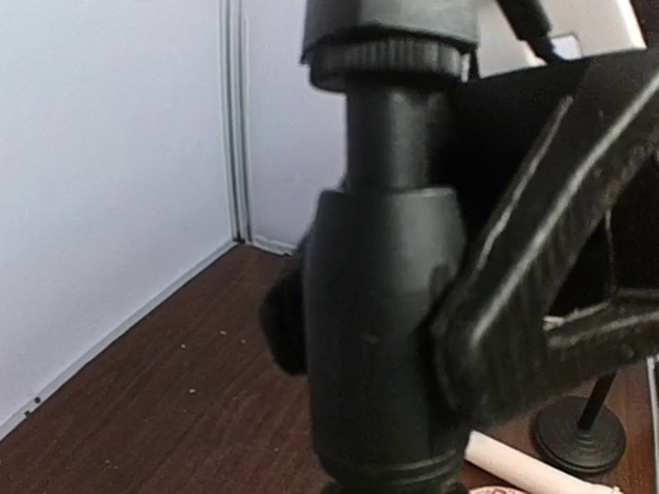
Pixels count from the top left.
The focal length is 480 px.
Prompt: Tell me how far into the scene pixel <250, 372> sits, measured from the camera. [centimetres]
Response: 57.5 centimetres

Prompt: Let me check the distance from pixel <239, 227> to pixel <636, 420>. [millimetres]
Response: 732 millimetres

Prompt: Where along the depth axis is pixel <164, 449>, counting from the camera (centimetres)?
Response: 46.6 centimetres

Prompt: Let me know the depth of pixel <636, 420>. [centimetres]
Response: 46.8 centimetres

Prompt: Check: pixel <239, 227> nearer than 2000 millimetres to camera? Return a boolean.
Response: True

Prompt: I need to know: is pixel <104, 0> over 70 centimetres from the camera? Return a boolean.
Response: False

